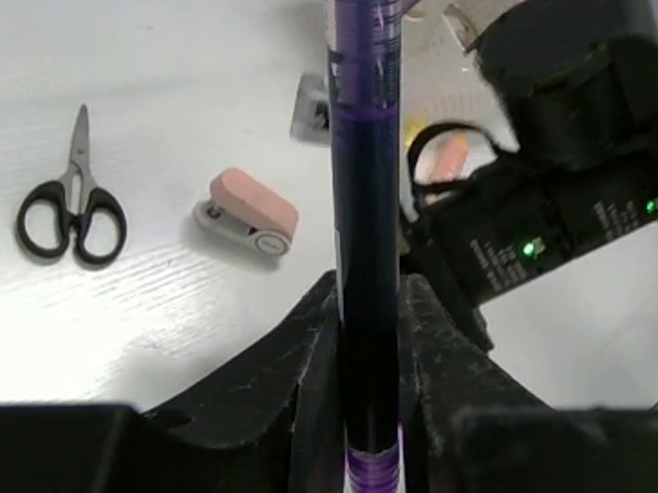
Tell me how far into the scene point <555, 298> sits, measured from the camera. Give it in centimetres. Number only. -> 59.9
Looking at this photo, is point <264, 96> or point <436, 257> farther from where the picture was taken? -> point <264, 96>
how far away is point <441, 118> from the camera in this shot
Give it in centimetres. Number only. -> 63.2
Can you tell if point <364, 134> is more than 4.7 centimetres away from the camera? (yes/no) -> yes
